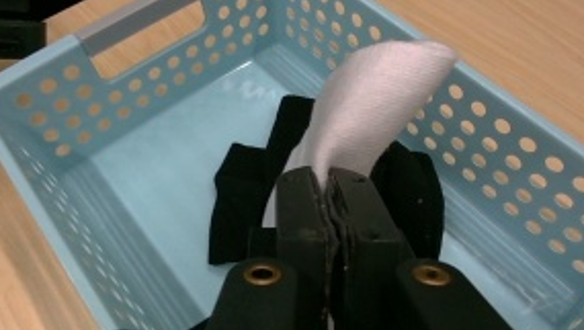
Prompt: Between pixel (289, 80) and pixel (509, 203), which is at greater depth?
Response: pixel (289, 80)

Prompt: How far do you reckon the light blue perforated basket at (554, 185) is from pixel (289, 80)? A rough figure will do.
Response: about 19 centimetres

Prompt: Any idea how far pixel (488, 177) is from the white cloth at (369, 101)? A rough figure will do.
Response: about 17 centimetres

Prompt: How far apart are pixel (509, 203) and pixel (523, 146) in real space, point to point? A rough figure will do.
Response: about 4 centimetres

Prompt: Pixel (443, 246) from pixel (546, 148), distance? A rough figure will do.
Response: about 8 centimetres

Prompt: Please determine whether the light blue perforated basket at (554, 185) is closer to the camera than the white cloth at (369, 101).
Response: no

